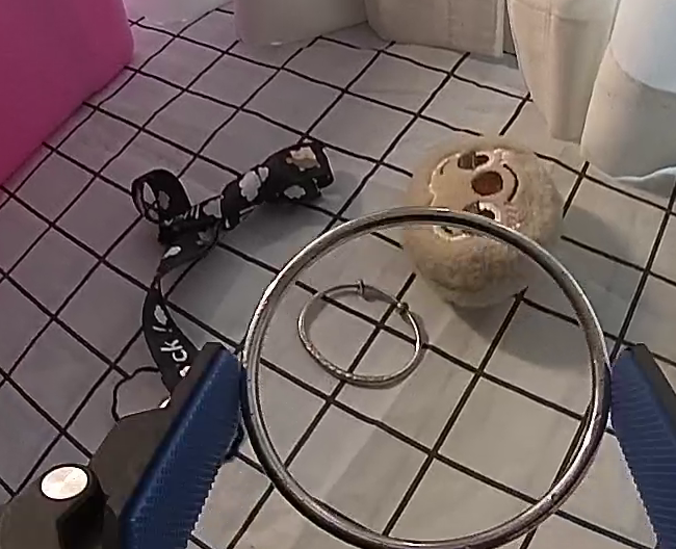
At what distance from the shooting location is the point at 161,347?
10.40 inches

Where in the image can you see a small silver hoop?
(359, 336)

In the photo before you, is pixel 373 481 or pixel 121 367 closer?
pixel 373 481

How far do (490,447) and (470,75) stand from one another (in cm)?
21.4

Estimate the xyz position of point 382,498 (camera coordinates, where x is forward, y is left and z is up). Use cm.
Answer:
(23.1, -1.5, -8.5)

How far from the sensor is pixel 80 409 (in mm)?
268

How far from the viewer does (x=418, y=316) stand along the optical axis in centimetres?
27.0

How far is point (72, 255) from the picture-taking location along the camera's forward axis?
317 mm

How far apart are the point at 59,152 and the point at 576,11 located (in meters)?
0.301

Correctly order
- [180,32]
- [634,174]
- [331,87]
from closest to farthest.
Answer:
[634,174] < [331,87] < [180,32]

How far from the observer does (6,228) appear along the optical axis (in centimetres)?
33.6

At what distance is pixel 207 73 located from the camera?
15.06 inches

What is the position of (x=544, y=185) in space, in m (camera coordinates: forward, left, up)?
(0.246, -0.083, 0.035)

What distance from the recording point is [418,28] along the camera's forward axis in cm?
35.5

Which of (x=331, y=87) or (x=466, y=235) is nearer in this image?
(x=466, y=235)

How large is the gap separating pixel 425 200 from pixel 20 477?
0.218 metres

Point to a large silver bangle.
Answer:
(426,383)

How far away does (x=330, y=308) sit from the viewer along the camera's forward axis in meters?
0.279

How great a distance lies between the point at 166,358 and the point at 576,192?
8.02 inches

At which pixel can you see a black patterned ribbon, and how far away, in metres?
(234,206), 0.294 metres

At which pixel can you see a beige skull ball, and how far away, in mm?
(479, 266), 234 mm
